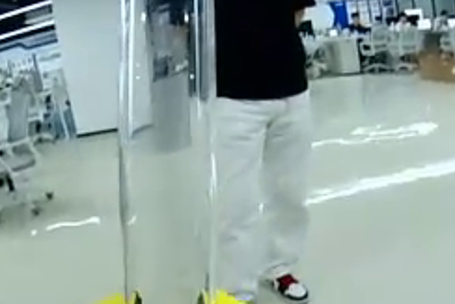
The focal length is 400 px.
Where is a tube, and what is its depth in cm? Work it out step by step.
Pixel: (165, 82)
Opposite edges: (120, 186), (211, 186)
Span in pixels = 211 - 120 = 91 px
True span ≈ 2.0 cm
Depth = focal length * true span / span in pixels = 400 * 2.0 / 91 = 8.8 cm
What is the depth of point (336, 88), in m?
5.188
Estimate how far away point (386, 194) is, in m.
2.178
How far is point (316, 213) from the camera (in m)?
2.153
